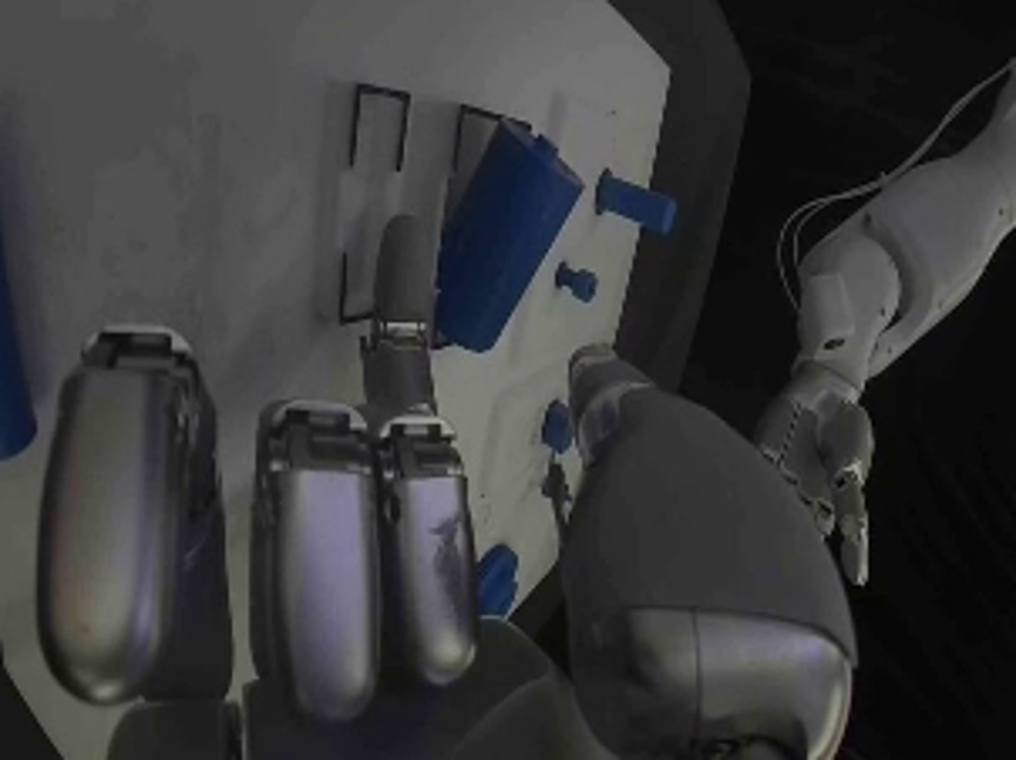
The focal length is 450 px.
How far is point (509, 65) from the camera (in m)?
0.171
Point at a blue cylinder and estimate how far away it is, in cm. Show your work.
Pixel: (519, 193)
Opposite edges: (451, 216), (540, 262)
Apparent size = sqrt((540 - 451)^2 + (262 - 216)^2) = 100 px
Real size: about 3.2 cm
Distance from the camera = focal length * real size / apparent size = 450 * 3.2 / 100 = 14.4 cm
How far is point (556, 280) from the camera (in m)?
0.240
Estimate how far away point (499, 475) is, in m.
0.269
